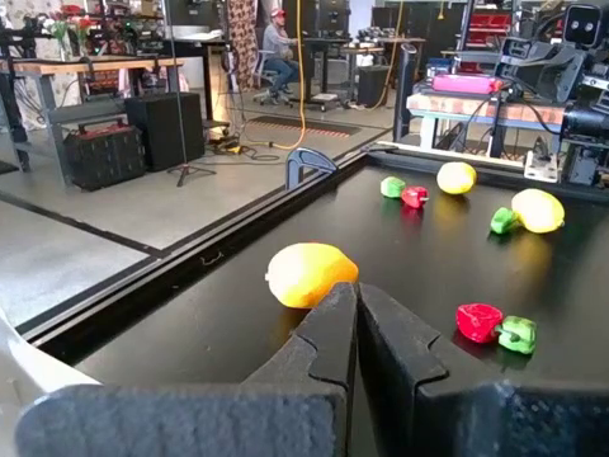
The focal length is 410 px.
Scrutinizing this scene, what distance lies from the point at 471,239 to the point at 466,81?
1.45 meters

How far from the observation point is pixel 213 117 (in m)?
4.33

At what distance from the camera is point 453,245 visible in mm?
478

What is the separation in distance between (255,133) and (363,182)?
12.115ft

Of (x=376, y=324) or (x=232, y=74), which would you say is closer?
(x=376, y=324)

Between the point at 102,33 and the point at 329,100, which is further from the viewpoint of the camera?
the point at 329,100

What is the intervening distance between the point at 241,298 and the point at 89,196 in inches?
115.43

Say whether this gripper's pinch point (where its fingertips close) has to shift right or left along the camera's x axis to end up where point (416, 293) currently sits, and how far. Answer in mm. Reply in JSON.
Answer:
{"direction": "right", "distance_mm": 93}

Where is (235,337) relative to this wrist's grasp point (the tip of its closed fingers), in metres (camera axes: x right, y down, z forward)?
(-0.070, 0.068, 0.225)

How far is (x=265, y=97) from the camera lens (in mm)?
5269

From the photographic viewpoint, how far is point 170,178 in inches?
128.92

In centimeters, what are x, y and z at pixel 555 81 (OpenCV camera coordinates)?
(30.2, -17.6, 48.0)

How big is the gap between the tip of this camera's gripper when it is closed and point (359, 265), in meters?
0.33

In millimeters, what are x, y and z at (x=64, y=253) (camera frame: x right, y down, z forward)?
(-1245, 129, 2173)

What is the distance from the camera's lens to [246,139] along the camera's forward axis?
13.559 feet

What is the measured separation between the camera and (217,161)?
144.50 inches

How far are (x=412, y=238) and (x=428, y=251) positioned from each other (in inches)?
1.50

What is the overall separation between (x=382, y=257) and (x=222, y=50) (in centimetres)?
439.1

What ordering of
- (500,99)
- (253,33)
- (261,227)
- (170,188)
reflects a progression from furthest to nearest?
(253,33)
(170,188)
(500,99)
(261,227)

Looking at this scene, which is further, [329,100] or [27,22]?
[329,100]

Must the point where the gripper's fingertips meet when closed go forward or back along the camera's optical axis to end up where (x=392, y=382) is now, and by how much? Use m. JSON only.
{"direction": "back", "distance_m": 0.037}

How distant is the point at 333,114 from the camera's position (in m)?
5.08

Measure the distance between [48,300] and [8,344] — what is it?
1.82m

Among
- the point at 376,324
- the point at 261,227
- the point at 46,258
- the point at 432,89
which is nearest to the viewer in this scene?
the point at 376,324

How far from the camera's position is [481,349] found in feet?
1.05

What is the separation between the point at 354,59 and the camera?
5139 mm

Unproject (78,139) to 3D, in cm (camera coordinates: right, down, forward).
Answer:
(-155.8, -61.6, 288.8)
